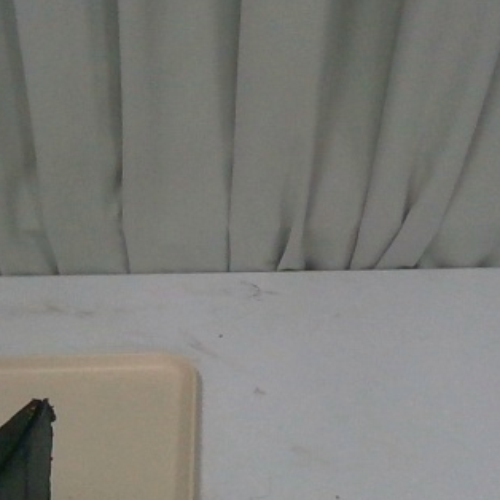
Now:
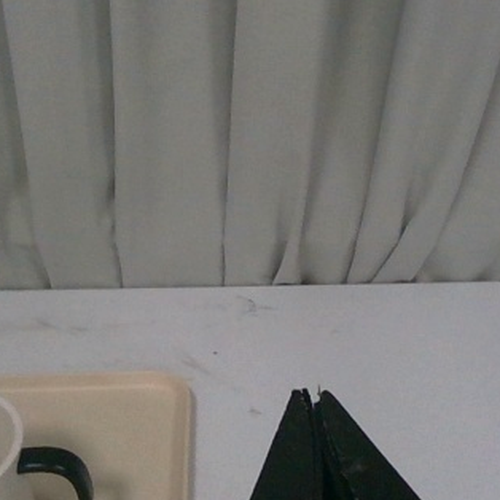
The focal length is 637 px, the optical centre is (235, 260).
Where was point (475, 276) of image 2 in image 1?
[477, 262]
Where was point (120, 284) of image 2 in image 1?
[126, 269]
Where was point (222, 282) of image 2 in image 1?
[227, 268]
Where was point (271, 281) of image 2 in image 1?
[275, 266]
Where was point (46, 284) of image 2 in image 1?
[55, 269]
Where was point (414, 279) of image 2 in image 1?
[417, 265]
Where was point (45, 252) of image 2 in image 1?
[53, 238]
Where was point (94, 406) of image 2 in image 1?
[102, 387]
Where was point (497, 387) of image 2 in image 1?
[497, 369]
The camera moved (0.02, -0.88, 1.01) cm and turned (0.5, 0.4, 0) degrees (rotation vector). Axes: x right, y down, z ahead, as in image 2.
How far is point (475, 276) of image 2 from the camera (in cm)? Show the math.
Same point in image 1: (477, 262)
Lens distortion: small
Without the rotation = (477, 262) rotated by (-0.5, -0.4, 0) degrees = (472, 268)
Disparity in y = 268 - 276 = -8 px, too small to triangulate
Depth: about 64.1 cm
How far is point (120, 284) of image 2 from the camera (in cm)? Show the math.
Same point in image 1: (126, 269)
Lens distortion: small
Without the rotation = (126, 269) rotated by (-0.5, -0.4, 0) degrees = (121, 275)
Disparity in y = 275 - 284 = -9 px, too small to triangulate
Depth: about 62.9 cm
